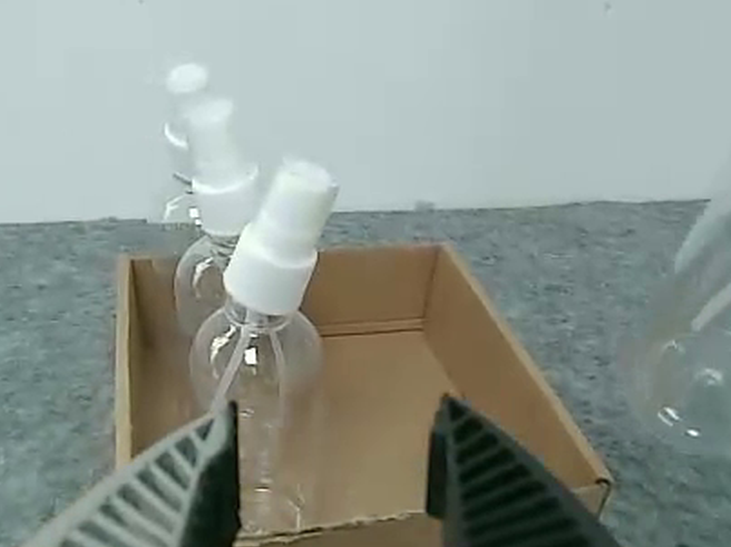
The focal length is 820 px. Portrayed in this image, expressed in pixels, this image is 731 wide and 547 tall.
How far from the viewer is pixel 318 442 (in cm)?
34.3

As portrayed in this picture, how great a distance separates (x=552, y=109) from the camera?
1.740ft

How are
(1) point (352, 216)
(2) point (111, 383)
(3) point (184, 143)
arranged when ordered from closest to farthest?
(3) point (184, 143), (2) point (111, 383), (1) point (352, 216)

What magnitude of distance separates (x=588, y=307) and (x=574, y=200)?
0.461ft

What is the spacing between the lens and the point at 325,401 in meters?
0.36

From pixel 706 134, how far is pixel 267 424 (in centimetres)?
42.4

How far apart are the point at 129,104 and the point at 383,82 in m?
0.15

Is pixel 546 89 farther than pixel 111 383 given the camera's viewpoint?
Yes

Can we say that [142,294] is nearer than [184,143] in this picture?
No

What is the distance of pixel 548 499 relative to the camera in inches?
4.01

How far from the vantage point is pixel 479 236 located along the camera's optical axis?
1.658 feet

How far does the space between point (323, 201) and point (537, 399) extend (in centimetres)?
15.0

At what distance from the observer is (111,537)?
0.10 meters

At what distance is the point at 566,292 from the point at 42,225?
30.8 centimetres

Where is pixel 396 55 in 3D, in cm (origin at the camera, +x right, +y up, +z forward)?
(1.8, 12.9, 48.7)

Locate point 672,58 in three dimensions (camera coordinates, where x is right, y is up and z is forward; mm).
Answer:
(192, 135, 528)

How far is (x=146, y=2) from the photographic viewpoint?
43.8 centimetres

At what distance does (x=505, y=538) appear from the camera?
0.314 feet

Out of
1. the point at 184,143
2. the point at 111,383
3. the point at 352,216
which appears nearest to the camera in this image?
the point at 184,143

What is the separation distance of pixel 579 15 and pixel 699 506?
0.980 ft

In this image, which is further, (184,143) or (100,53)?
(100,53)

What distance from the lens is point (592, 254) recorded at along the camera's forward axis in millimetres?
497

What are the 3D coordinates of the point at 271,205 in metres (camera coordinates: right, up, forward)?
(-0.025, 0.018, 0.219)
